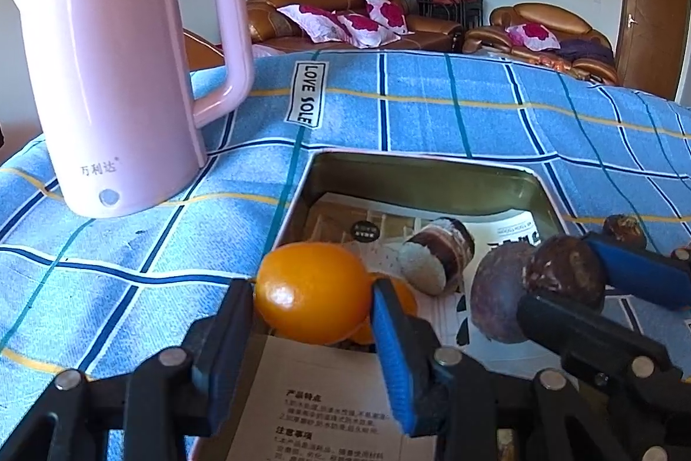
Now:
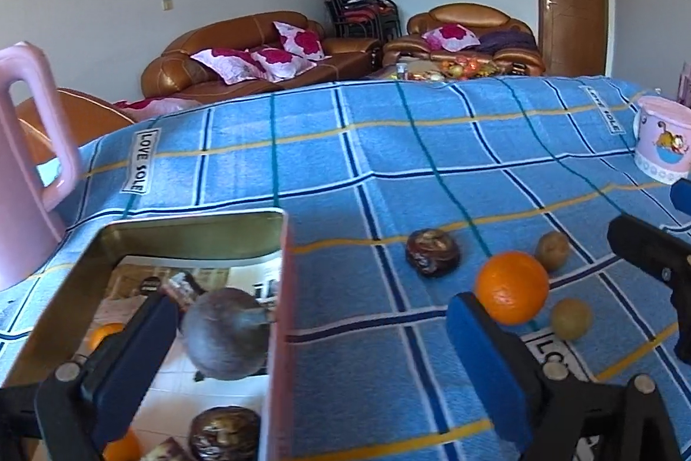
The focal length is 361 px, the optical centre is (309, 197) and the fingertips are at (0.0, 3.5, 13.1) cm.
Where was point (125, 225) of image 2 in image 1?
[346, 156]
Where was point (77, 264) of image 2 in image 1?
[301, 193]
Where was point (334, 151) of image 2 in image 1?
[514, 124]
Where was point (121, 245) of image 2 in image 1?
[327, 178]
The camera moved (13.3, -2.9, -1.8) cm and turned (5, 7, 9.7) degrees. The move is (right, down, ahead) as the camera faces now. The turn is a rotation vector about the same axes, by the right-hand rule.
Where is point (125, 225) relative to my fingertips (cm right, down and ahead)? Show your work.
Same point in image 1: (346, 156)
Lens distortion: too large to triangulate
Depth by eye ≈ 25.1 cm
Right of the camera ≈ -14.2 cm
Down from the camera ≈ 2.2 cm
From the fingertips = (right, down, depth) − fingertips = (-14.2, 2.2, 25.1) − (0.0, 3.5, 13.1) = (-14.2, -1.3, 12.0) cm
Is that point where the fingertips would close? no
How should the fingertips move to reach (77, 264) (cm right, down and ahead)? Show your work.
Same point in image 1: (301, 193)
Lens distortion: too large to triangulate
Depth by eye ≈ 20.8 cm
Right of the camera ≈ -16.0 cm
Down from the camera ≈ 4.6 cm
From the fingertips = (right, down, depth) − fingertips = (-16.0, 4.6, 20.8) − (0.0, 3.5, 13.1) = (-16.0, 1.1, 7.7) cm
Is that point where the fingertips would close? no
